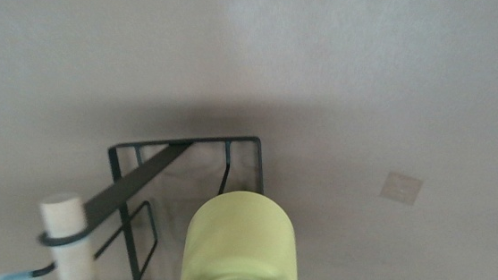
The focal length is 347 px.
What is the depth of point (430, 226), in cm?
29.6
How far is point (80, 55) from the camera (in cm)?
28.1
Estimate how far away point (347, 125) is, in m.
0.28
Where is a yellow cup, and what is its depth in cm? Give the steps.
Pixel: (240, 271)
Edge pixels: (181, 278), (297, 278)
Size in the image = 297 - 181 = 116 px
Actual size ~ 5.5 cm
Distance = focal length * actual size / size in the image = 347 * 5.5 / 116 = 16.5 cm
